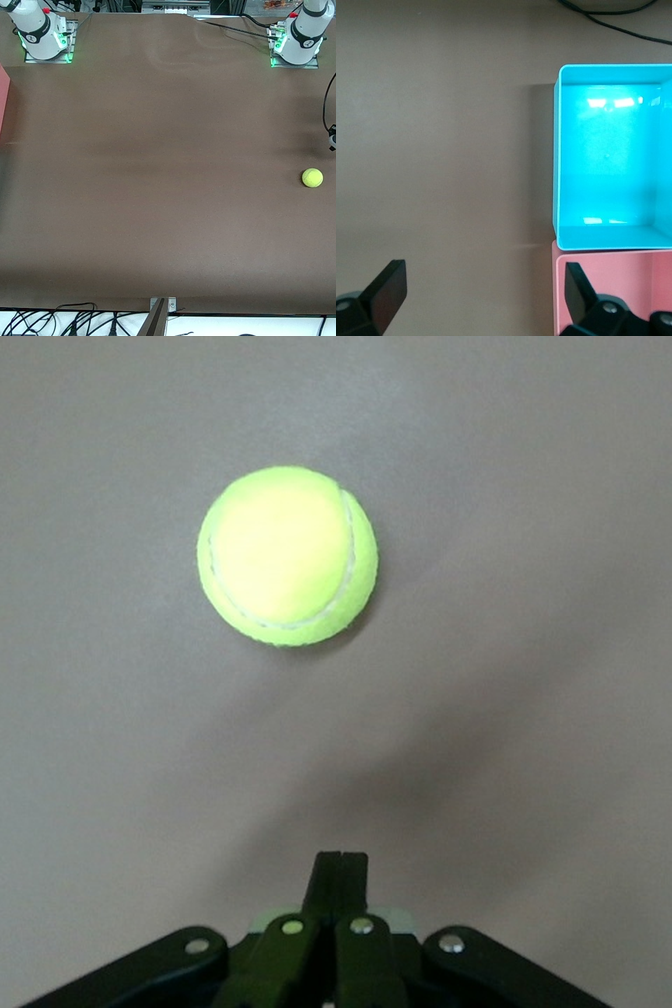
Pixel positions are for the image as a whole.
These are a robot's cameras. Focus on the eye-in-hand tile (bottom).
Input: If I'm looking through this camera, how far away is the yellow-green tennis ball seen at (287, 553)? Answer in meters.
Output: 0.184 meters
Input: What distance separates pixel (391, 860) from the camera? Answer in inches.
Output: 9.7 inches
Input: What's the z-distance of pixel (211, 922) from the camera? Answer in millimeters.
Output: 250 millimeters
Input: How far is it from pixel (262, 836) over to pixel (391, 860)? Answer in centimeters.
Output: 6.0 centimeters
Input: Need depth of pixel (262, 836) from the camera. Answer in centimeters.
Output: 24.6 centimeters
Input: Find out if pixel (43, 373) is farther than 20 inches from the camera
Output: nope
